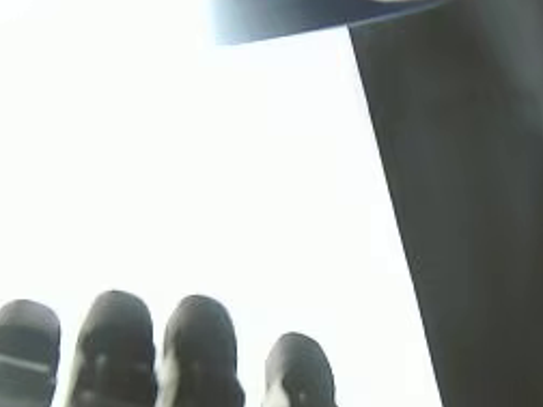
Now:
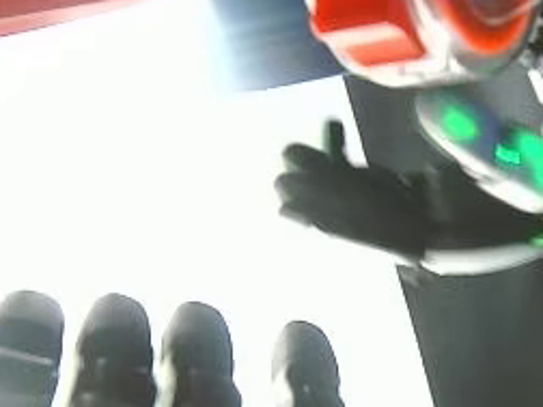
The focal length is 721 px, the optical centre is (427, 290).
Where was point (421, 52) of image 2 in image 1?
out of view
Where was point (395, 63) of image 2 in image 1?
out of view
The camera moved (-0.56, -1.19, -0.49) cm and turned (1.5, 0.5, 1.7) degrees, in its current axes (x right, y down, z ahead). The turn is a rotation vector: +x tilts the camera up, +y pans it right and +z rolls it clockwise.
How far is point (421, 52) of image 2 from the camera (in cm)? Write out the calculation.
Same point in image 1: out of view, so can't triangulate
Depth by eye ≈ 12.7 cm
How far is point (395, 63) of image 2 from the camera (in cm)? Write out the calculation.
Same point in image 1: out of view, so can't triangulate
Depth by eye ≈ 13.1 cm
